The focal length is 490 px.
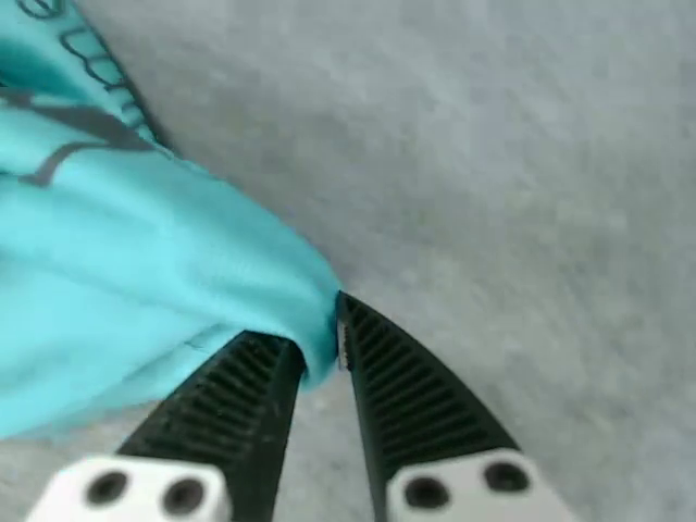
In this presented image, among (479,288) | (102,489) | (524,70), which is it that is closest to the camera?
(102,489)

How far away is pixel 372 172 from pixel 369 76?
0.030m

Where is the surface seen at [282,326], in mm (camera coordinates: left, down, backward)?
(15, 18, -121)

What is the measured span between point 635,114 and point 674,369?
0.099 m

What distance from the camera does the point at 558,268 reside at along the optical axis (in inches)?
6.93

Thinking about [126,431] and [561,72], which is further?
[126,431]

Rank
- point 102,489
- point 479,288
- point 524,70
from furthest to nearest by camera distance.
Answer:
point 479,288, point 524,70, point 102,489

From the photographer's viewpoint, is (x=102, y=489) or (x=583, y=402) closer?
(x=102, y=489)

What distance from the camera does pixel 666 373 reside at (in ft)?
0.621

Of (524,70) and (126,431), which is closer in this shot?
(524,70)

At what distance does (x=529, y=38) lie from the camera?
0.505 feet

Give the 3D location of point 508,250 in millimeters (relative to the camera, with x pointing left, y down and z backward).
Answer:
(-59, -1, -174)

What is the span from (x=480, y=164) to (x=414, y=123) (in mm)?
26

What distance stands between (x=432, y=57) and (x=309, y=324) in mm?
93

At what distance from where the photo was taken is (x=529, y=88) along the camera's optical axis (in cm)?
15.8

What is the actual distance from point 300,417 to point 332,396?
0.62 inches

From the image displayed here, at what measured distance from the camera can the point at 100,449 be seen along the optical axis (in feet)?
0.660

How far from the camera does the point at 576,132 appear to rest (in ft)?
0.531

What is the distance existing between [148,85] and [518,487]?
15.1cm

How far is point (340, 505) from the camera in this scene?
0.210 m

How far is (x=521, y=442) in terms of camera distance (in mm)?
200

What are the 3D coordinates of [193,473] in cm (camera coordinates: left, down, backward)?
(2.3, 3.4, -7.6)

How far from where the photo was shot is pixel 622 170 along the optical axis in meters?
0.165
